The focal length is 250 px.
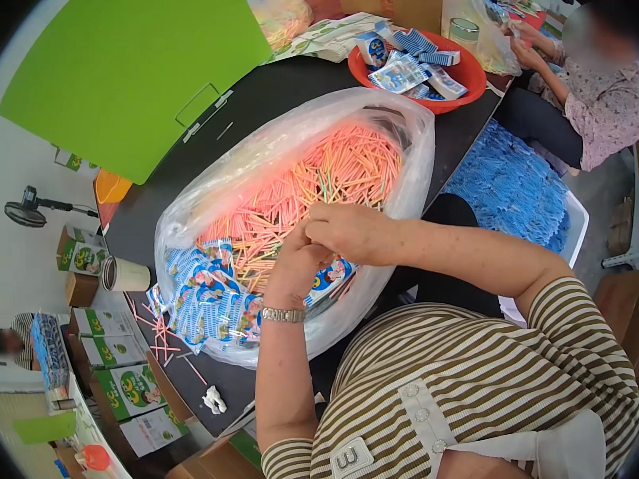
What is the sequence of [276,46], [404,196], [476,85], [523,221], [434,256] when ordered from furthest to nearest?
[276,46] → [523,221] → [476,85] → [404,196] → [434,256]

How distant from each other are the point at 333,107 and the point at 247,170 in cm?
17.3

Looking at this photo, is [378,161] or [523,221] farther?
[523,221]

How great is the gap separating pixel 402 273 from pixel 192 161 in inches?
26.43

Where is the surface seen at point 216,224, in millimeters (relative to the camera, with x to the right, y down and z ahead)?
(-215, -33, 480)

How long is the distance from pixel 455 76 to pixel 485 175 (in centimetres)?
28.0

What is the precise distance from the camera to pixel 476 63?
0.338 metres

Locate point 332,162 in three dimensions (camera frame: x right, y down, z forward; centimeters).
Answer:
(2.4, -14.8, 45.7)

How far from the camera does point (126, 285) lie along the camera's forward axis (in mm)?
454

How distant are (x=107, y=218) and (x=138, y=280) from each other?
1.415ft

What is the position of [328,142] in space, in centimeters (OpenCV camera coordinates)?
(1.6, -19.0, 45.3)

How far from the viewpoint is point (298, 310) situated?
0.311 m

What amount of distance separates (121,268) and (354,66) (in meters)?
0.687

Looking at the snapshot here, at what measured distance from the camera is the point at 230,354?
425mm

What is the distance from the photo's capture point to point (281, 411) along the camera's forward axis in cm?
24.8

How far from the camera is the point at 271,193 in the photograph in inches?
18.09

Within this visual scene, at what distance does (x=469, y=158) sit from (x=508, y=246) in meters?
0.449

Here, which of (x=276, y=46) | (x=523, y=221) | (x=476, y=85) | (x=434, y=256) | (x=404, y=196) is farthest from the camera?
(x=276, y=46)

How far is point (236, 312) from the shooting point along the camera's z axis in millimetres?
398

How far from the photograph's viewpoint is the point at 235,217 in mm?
479

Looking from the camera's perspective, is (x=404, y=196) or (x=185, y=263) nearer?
(x=404, y=196)

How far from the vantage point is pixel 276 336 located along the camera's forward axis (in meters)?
0.287

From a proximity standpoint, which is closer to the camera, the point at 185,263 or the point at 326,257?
the point at 326,257
